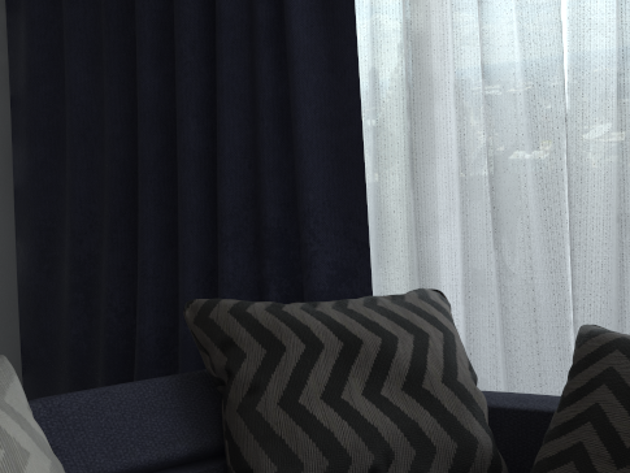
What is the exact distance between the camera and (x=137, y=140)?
3874 mm

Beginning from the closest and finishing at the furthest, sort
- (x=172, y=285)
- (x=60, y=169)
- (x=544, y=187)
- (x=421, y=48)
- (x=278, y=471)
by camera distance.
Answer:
(x=278, y=471)
(x=544, y=187)
(x=421, y=48)
(x=172, y=285)
(x=60, y=169)

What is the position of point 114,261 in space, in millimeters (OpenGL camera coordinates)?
(-682, -86, -3885)

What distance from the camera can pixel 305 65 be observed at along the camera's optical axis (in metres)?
3.35

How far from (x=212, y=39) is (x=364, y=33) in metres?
0.56

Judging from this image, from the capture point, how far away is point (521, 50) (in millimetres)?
2983

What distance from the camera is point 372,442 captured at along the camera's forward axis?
211cm

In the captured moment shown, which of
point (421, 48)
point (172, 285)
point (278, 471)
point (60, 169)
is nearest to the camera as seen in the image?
point (278, 471)

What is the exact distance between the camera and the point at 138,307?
12.4 ft

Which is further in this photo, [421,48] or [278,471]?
[421,48]

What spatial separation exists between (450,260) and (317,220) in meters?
0.41

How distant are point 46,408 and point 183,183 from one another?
1728mm

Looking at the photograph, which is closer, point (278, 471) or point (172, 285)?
point (278, 471)

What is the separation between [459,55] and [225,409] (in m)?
1.36

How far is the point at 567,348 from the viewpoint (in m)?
2.94

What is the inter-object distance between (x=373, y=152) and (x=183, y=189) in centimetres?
67

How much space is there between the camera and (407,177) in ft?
10.8

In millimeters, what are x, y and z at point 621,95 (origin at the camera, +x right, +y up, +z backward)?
(732, 337, -2772)

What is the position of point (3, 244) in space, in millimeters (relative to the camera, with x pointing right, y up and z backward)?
(-1155, -31, -4211)

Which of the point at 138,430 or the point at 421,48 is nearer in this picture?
the point at 138,430

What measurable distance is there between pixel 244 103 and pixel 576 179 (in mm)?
1099

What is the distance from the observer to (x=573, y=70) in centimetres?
290

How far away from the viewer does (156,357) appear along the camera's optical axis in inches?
149
